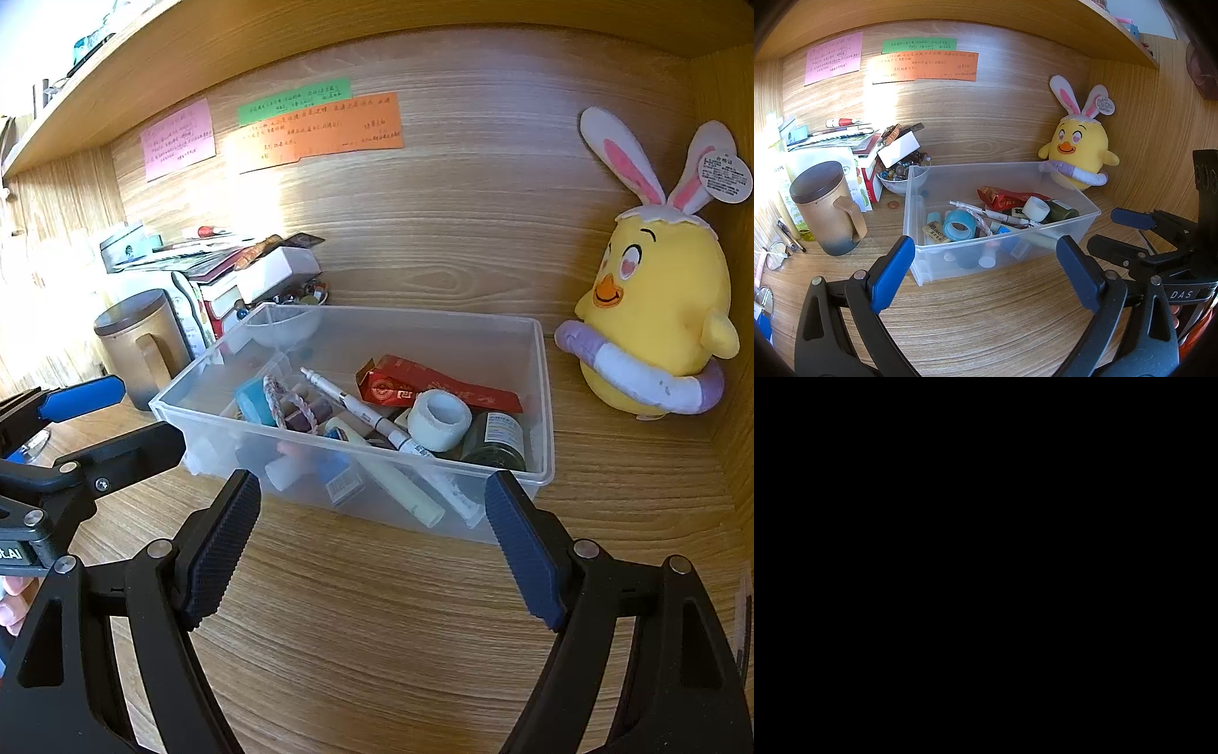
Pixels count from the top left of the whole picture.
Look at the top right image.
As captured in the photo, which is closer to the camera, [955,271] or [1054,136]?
[955,271]

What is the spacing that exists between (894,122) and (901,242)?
30.0 centimetres

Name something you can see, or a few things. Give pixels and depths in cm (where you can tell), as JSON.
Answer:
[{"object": "clear plastic bin", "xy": [917, 202]}, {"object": "yellow plush chick", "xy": [1079, 159], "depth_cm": 33.2}, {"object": "brown lidded mug", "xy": [826, 209]}, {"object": "blue tape roll", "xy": [959, 229], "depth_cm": 20.7}]

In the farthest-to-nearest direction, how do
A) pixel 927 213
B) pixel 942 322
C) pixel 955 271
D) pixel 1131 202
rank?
pixel 1131 202 → pixel 927 213 → pixel 955 271 → pixel 942 322

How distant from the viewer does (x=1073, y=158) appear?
0.341 m

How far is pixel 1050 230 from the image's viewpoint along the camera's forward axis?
0.194 meters

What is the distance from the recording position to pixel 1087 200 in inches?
9.54

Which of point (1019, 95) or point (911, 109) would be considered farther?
point (1019, 95)

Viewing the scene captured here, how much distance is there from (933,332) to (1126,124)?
511 mm

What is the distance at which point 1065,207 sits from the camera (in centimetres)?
25.8

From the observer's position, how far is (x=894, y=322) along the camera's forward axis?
0.441ft

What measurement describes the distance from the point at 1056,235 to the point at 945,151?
0.933ft

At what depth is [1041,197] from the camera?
325 mm

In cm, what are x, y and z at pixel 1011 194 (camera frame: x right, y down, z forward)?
(4.4, 1.2, 30.3)

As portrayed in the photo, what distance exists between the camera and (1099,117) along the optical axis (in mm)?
372

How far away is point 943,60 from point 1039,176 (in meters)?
0.303

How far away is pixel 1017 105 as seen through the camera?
374 millimetres

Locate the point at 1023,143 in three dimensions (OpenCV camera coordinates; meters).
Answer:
(0.096, -0.111, 0.438)
